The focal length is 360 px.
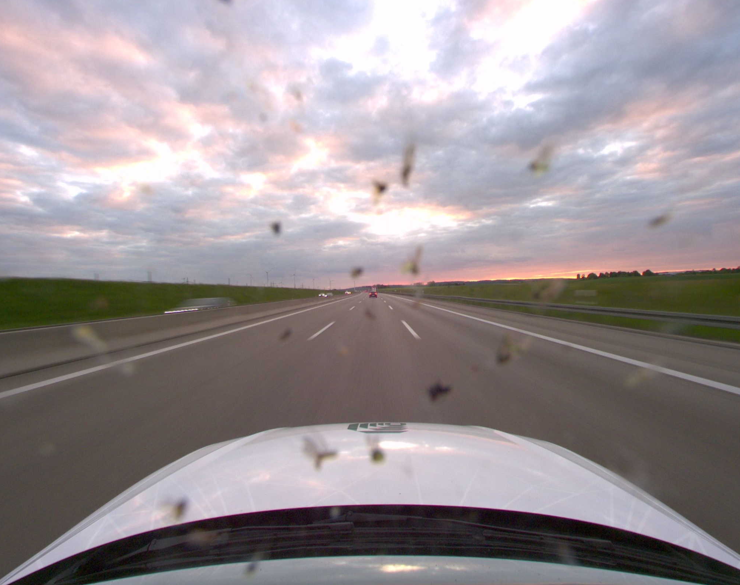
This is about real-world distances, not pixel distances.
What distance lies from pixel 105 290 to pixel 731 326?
2072 inches

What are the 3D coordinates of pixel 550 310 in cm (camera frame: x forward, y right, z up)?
(1911, 963, -93)

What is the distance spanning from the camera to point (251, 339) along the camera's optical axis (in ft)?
39.6

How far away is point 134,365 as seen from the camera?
312 inches

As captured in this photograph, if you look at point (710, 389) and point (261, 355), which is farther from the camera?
point (261, 355)

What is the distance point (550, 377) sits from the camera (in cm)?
609

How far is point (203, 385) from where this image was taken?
19.9 feet

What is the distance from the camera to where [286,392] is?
565cm

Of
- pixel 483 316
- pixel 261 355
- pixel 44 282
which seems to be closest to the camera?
pixel 261 355

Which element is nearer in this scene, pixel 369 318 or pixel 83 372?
pixel 83 372

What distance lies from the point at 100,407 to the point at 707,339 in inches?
529

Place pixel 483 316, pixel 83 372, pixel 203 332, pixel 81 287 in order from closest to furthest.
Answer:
pixel 83 372, pixel 203 332, pixel 483 316, pixel 81 287

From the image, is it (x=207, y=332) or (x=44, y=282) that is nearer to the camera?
(x=207, y=332)

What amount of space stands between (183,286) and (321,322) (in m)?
54.0

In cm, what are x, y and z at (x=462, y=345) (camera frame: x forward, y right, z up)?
(983, 254, -143)

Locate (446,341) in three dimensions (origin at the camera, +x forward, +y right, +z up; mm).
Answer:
(10740, 2287, -1431)

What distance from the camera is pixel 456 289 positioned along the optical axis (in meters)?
55.6

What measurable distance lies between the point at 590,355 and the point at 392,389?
17.4 feet

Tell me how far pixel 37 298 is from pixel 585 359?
4306 centimetres

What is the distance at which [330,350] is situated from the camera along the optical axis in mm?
9490

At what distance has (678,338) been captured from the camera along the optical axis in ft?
33.5

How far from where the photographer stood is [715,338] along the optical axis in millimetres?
9489

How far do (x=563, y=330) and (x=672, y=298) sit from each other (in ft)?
17.2
